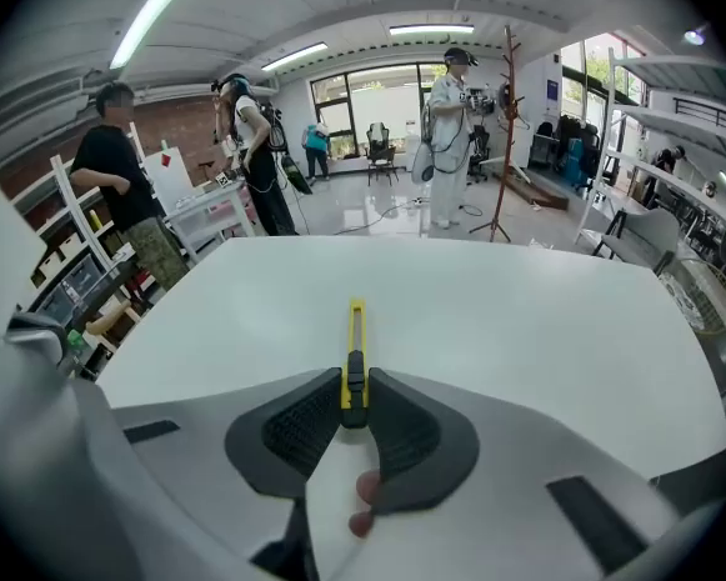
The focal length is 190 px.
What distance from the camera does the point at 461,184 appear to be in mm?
1521

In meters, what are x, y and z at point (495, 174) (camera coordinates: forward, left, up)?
(3.103, -2.775, 2.392)

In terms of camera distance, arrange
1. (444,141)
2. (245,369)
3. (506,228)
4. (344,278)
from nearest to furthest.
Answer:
(245,369)
(344,278)
(444,141)
(506,228)

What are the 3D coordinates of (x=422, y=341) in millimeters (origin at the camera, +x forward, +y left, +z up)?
(138, -45, -39)

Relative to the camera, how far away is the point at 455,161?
133.0cm

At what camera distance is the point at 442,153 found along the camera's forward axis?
1.315 metres

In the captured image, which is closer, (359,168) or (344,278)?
(344,278)

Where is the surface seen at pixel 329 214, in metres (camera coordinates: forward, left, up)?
(2.470, 0.463, 1.050)

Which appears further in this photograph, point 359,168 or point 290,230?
point 359,168

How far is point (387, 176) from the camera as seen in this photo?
344.0 cm

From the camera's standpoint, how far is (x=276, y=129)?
1036 millimetres

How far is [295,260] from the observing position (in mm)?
242

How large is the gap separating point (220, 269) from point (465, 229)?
2.057 metres

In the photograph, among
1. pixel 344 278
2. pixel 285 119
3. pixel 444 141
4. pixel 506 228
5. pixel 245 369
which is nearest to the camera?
pixel 245 369

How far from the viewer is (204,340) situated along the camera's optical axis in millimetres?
160

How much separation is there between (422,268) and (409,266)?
1.5 cm

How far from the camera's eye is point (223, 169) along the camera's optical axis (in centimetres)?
243.3

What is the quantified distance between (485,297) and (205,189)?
76.72 inches

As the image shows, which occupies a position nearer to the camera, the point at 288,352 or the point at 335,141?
the point at 288,352

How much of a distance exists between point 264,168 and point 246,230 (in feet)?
1.600

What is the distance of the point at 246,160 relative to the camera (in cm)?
106.6

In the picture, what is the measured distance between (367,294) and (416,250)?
3.54 inches

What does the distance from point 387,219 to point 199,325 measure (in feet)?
7.109
